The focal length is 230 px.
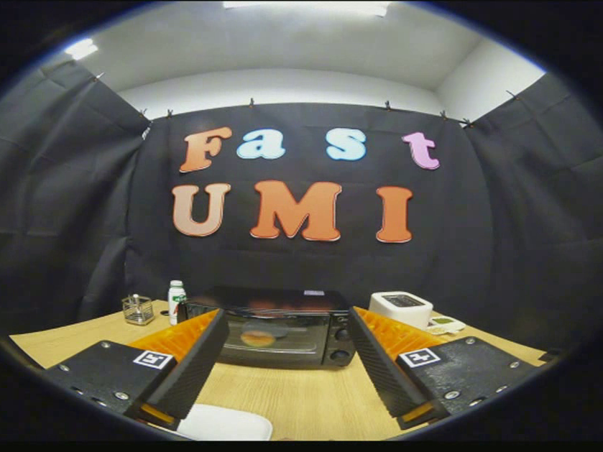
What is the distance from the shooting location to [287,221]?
971 millimetres

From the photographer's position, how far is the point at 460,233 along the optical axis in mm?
950

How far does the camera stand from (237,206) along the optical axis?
98.6cm

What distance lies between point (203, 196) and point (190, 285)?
18.87 inches

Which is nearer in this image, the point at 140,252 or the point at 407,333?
the point at 407,333

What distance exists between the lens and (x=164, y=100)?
158.8 centimetres

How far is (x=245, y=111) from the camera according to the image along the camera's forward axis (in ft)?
3.510

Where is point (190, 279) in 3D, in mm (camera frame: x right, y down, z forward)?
(-506, 284, 944)

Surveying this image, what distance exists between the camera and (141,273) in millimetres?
939

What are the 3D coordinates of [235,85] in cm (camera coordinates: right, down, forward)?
(-57.8, -145.8, 165.6)

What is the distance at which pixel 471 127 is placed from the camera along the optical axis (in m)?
0.990

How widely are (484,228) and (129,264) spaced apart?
187.8 centimetres

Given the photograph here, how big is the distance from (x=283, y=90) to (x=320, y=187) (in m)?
1.352

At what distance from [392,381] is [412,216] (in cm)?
102.6

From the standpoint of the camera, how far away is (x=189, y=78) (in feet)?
5.430

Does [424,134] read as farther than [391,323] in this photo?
Yes
